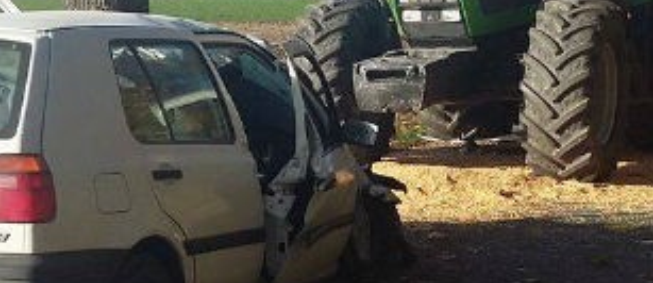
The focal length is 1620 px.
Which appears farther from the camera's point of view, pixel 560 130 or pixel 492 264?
pixel 560 130

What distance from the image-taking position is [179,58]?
265 inches

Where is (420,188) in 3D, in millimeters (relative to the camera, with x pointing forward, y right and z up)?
(12084, 697, -348)

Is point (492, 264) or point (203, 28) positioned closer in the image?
point (203, 28)

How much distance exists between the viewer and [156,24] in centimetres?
670

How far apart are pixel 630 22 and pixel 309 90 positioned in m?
5.82

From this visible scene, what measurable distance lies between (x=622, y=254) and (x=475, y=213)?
172 centimetres

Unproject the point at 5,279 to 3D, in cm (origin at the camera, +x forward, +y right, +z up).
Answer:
(551, -110, -47)

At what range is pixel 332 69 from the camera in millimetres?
12423

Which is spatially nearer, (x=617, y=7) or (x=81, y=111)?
(x=81, y=111)

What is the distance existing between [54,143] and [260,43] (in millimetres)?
2100

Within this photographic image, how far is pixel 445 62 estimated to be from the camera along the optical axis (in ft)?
39.4

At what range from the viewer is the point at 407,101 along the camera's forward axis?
11.8 m

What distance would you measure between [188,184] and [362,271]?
2260 millimetres

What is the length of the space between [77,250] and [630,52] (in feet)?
24.7

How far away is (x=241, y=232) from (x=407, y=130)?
9131mm

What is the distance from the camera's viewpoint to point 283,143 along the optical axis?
7.67 meters

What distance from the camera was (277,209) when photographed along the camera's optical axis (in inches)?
280

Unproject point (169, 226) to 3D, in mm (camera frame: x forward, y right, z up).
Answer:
(6189, -603, -326)

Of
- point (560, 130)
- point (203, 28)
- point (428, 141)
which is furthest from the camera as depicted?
point (428, 141)

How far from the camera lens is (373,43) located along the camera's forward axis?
1295cm

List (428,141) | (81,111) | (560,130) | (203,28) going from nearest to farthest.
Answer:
(81,111) → (203,28) → (560,130) → (428,141)

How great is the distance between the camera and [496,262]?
30.3 ft
